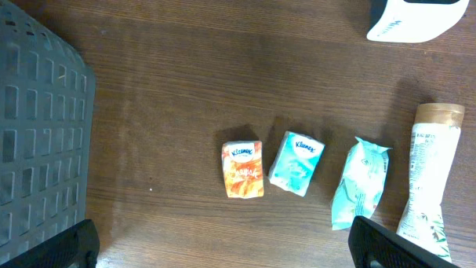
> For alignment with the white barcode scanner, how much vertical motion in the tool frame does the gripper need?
7.0 centimetres up
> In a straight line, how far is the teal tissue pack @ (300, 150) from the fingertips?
26.4 centimetres
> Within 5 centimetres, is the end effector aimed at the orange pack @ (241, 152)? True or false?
false
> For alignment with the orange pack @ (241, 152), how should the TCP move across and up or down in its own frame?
2.1 centimetres right, then 9.2 centimetres down
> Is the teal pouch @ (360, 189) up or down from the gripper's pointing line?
down
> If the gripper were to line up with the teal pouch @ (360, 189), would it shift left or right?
right
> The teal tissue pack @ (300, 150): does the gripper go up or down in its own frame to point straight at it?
down
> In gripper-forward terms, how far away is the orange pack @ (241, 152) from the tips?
23.2 centimetres
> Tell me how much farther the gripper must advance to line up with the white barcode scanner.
26.4 centimetres
